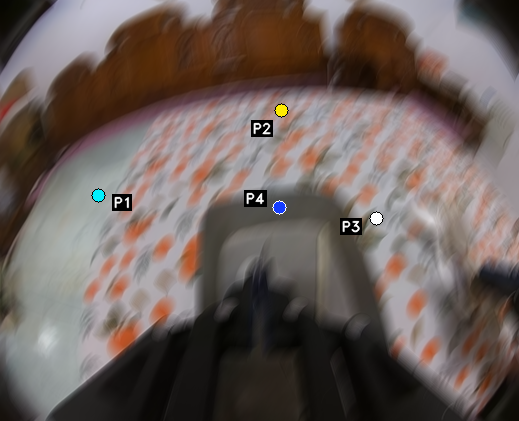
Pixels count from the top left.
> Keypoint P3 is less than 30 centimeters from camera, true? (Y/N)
Y
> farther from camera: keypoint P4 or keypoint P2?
Looks like keypoint P2.
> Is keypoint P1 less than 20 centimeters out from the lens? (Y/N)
N
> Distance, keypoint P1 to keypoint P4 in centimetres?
Close to 35.6 centimeters.
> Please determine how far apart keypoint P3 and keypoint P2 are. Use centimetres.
I get 32.6 centimeters.
